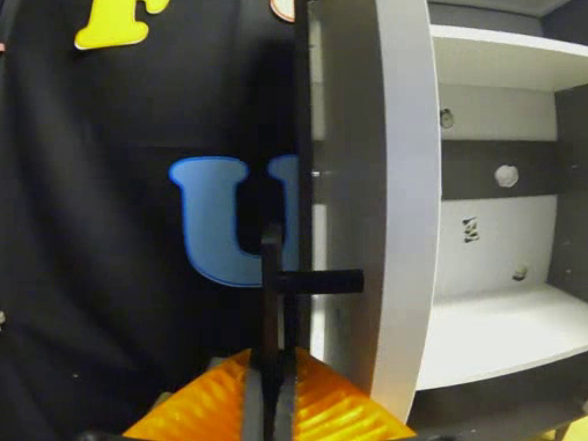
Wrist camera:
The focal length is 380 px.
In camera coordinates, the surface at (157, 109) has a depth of 55 cm.
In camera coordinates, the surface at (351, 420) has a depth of 9 cm.
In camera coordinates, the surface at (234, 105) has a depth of 55 cm.
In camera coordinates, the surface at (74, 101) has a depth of 55 cm.
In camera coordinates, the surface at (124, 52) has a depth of 53 cm.
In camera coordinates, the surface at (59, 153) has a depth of 57 cm.
